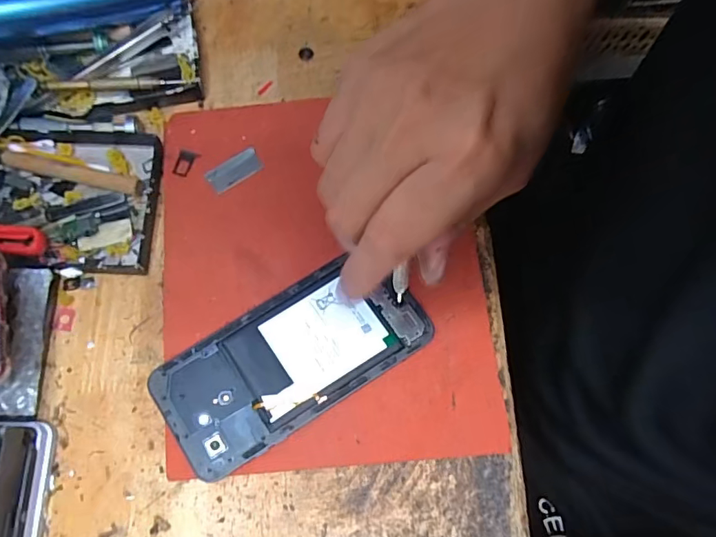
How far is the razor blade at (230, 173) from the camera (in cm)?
33.9
